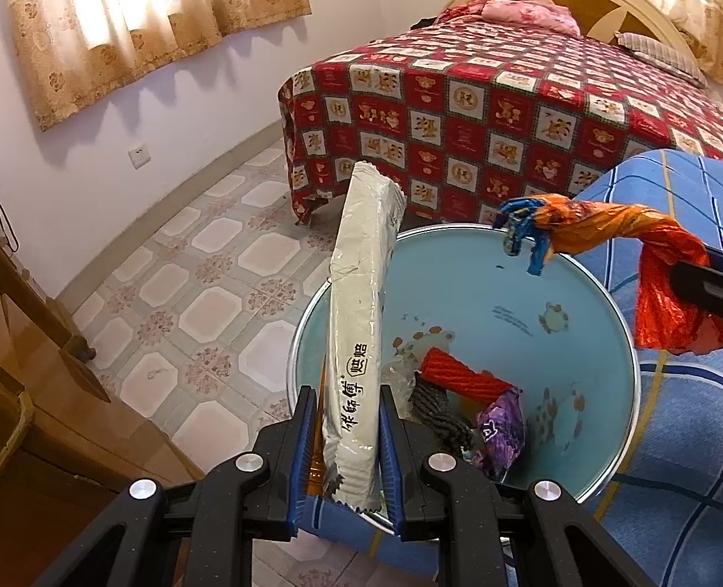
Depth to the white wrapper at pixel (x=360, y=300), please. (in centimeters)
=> About 12.4cm.
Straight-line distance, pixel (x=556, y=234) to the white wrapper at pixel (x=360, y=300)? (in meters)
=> About 0.103m.
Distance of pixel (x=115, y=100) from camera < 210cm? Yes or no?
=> Yes.
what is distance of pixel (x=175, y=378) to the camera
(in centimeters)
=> About 87.5cm.
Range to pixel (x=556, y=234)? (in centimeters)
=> About 15.0cm.
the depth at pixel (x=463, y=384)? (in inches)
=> About 13.2in.
